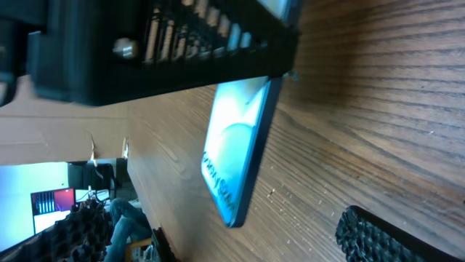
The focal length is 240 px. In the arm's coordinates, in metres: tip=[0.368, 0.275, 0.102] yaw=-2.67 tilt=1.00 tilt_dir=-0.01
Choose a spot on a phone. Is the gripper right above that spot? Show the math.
Phone: at (236, 153)
Spot straight below the gripper: (364, 179)
Error right in the image ≈ -0.021 m
Error up in the image ≈ 0.022 m
Image right, in the arm's axes = (cos(yaw), sin(yaw)) = (cos(-2.67), sin(-2.67)) = (-0.891, -0.454)
Image up, in the arm's axes = (-sin(yaw), cos(yaw)) = (0.454, -0.891)
Move = error right · image right + error up · image up = -0.021 · (-0.891, -0.454) + 0.022 · (0.454, -0.891) = (0.029, -0.010) m
Goal = tip + move = (0.368, 0.275) + (0.029, -0.010) = (0.397, 0.265) m
Length of the move = √(0.029² + (-0.010)²) = 0.031 m
Lined up (within 0.02 m)? 0.031 ≥ 0.02, so no
